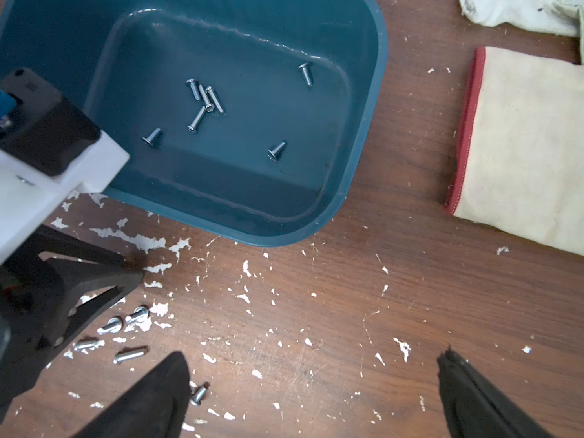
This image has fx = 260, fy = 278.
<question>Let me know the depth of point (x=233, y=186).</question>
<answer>22.5 centimeters.</answer>
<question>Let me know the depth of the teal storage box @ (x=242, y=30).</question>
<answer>23.0 centimeters.</answer>
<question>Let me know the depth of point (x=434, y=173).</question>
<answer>20.8 centimeters.</answer>
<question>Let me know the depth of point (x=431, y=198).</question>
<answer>20.7 centimeters.</answer>
